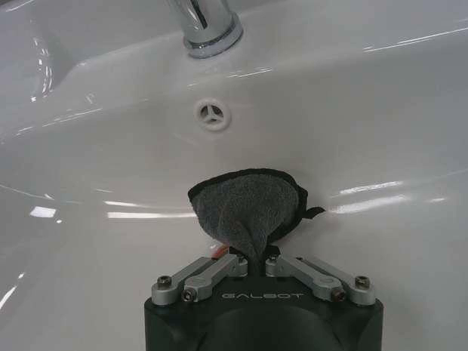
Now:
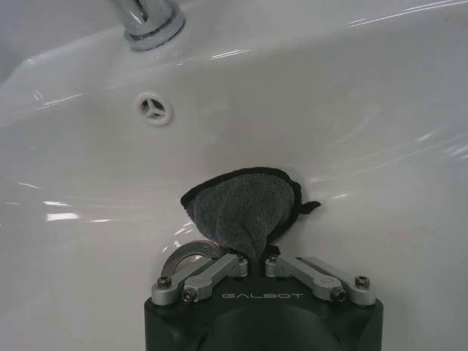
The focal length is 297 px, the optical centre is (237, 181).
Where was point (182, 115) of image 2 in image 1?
[239, 121]
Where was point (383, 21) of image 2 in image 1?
[453, 37]
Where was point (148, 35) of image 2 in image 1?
[207, 44]
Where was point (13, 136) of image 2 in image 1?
[69, 136]
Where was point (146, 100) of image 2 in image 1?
[206, 106]
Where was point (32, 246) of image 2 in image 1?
[76, 243]
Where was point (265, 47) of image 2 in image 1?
[330, 59]
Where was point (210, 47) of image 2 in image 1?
[273, 57]
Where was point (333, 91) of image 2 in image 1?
[392, 103]
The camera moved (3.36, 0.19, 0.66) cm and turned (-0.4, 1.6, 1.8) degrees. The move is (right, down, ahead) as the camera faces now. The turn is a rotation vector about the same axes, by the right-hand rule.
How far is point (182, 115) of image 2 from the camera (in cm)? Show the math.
Match in image 1: (239, 121)
Lens distortion: small
With the camera's turn undone = (239, 121) rotated by (0.4, -1.6, -1.8) degrees = (229, 119)
Parallax in x = 229 - 182 = 47 px
Pixels from centre = 229 - 237 = -8 px
Depth = (focal length * move right - pixels from centre * move ahead) / parallax = (297 * 3.36 - (-8) * 0.66) / 47 = (997.92 - (-5.28)) / 47 = 1003.2 / 47 = 21.3 cm
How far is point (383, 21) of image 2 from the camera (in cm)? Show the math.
Match in image 1: (453, 37)
Lens distortion: small
With the camera's turn undone = (453, 37) rotated by (0.4, -1.6, -1.8) degrees = (437, 31)
Parallax in x = 437 - 383 = 54 px
Pixels from centre = 437 - 237 = 200 px
Depth = (focal length * move right - pixels from centre * move ahead) / parallax = (297 * 3.36 - 200 * 0.66) / 54 = (997.92 - 132) / 54 = 865.92 / 54 = 16.0 cm
